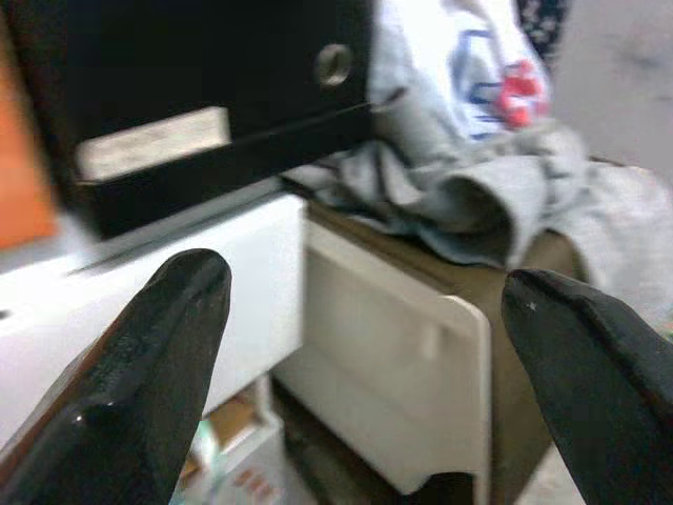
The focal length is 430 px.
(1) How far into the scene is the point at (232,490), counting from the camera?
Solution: 18.3 in
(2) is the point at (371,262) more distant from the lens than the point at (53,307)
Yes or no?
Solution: yes
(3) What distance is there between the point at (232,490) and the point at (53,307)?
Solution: 13.3 in
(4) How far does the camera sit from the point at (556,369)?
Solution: 3.1 in
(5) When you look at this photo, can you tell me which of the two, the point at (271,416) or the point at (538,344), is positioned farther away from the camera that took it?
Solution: the point at (271,416)
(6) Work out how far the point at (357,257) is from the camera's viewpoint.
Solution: 13.1 in
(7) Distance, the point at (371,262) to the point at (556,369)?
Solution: 9.6 in
